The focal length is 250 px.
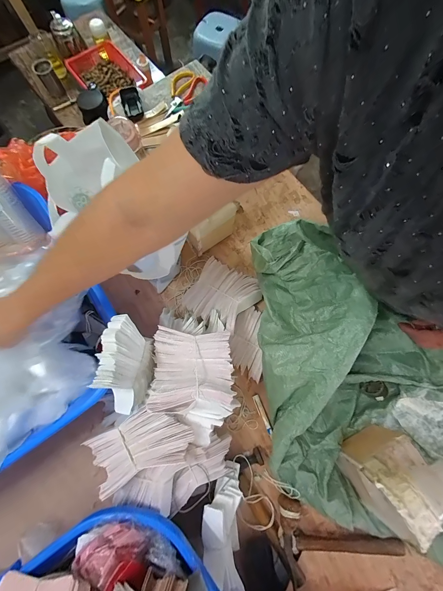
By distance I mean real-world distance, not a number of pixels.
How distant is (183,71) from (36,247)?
650 mm

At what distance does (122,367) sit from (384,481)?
0.446m

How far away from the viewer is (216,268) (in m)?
0.614

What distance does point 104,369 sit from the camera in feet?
1.207

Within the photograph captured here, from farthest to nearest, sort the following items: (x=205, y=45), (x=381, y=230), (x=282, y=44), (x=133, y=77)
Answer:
1. (x=205, y=45)
2. (x=133, y=77)
3. (x=381, y=230)
4. (x=282, y=44)

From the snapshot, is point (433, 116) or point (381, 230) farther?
point (381, 230)

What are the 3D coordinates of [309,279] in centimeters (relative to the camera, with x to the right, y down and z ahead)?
(17.6, -3.2, 49.3)

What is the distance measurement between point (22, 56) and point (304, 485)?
1.885m

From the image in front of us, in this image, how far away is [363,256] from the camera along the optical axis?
267mm

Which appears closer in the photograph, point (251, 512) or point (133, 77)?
point (251, 512)

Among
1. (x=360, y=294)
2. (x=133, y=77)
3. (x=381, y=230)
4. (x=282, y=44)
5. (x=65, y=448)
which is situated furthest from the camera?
(x=133, y=77)

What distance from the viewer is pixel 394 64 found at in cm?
14.6

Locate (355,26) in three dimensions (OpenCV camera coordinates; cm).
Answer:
(7.2, -14.4, 13.2)

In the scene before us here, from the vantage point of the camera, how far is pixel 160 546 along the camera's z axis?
0.375 metres

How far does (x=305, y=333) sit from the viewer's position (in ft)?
1.703

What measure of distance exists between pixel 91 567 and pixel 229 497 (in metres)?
0.221

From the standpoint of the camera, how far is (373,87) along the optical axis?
0.155m

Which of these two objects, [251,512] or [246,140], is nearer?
[246,140]

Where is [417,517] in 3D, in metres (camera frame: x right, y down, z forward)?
(0.270, 0.306, 0.339)

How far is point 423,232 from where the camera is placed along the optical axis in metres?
0.217

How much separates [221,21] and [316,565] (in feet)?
7.676

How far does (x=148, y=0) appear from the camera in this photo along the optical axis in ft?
4.929

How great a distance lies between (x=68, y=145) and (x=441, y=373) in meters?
0.780
